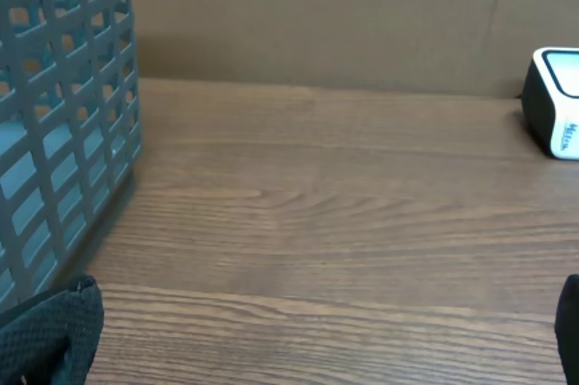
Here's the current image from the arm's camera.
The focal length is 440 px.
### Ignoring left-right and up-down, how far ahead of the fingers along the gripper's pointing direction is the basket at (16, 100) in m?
0.12

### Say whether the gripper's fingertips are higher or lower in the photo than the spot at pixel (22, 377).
Higher.

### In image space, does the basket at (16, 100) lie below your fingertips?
No.

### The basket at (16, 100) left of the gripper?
Yes.

